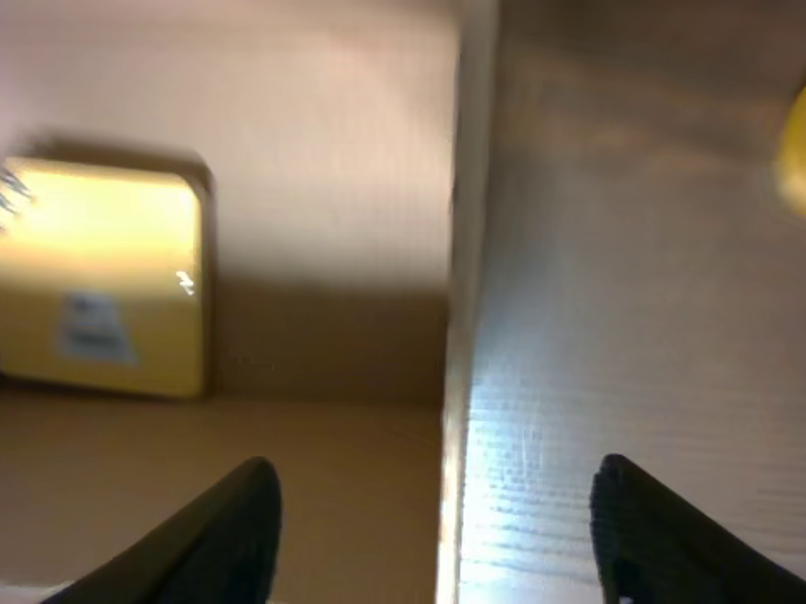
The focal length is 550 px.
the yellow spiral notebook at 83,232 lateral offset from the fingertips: 12.1 cm to the left
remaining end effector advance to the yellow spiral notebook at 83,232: 10.8 cm
